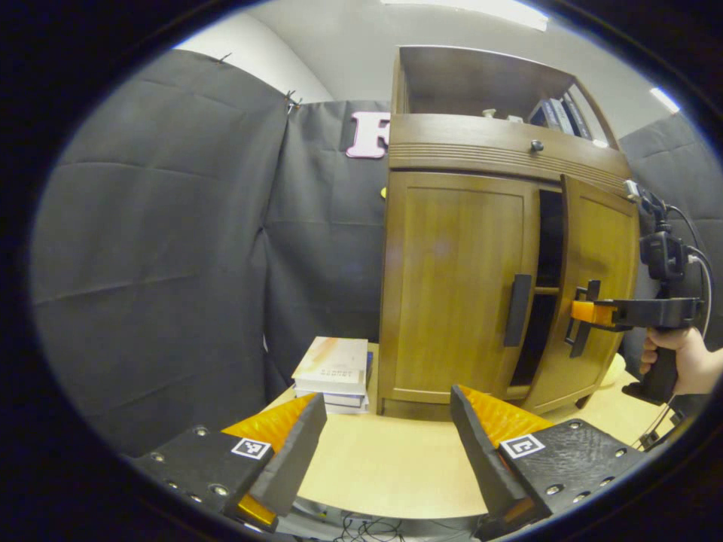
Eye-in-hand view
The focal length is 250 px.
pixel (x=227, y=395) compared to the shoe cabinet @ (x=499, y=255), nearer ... shoe cabinet @ (x=499, y=255)
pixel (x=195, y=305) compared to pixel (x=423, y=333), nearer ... pixel (x=423, y=333)
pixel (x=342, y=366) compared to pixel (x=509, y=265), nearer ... pixel (x=509, y=265)
